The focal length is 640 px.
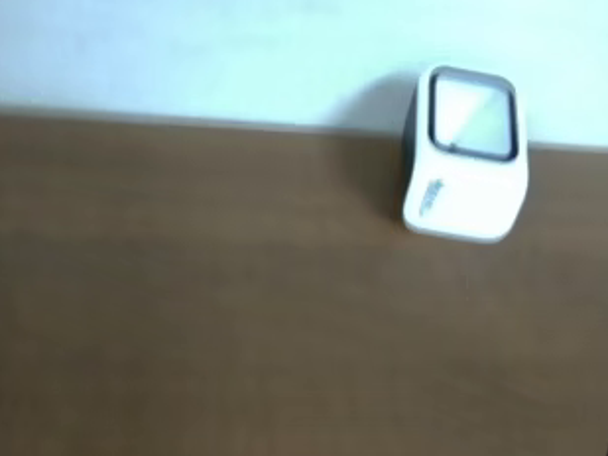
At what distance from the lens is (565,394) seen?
419 mm

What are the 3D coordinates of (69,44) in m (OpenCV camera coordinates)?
(-0.189, -0.149, 0.512)

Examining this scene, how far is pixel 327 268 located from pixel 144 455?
7.30 inches

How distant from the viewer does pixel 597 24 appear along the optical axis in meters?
0.55

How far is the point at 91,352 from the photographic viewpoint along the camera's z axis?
1.259 feet

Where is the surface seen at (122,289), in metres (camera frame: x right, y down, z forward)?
(-0.120, 0.041, 0.422)

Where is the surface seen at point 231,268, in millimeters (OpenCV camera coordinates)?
(-52, 29, 451)

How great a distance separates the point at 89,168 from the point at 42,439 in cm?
23.0

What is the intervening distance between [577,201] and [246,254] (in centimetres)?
31.1

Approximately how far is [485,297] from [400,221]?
9.1 cm

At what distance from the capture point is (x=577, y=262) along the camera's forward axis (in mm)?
515

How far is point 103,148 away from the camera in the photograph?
52.1cm

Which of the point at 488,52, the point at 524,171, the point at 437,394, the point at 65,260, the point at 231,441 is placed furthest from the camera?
the point at 488,52

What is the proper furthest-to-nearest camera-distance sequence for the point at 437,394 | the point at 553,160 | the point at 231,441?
the point at 553,160, the point at 437,394, the point at 231,441

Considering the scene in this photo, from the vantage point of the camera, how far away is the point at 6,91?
1.756 ft

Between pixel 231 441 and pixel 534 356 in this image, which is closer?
pixel 231 441

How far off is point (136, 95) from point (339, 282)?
0.814 ft

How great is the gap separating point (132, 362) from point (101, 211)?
13.6cm

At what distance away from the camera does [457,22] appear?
1.761 ft

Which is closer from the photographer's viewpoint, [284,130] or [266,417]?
[266,417]

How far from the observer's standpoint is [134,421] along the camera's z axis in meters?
0.36

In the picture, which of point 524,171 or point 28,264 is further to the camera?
point 524,171

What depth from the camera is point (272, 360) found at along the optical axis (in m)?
0.40
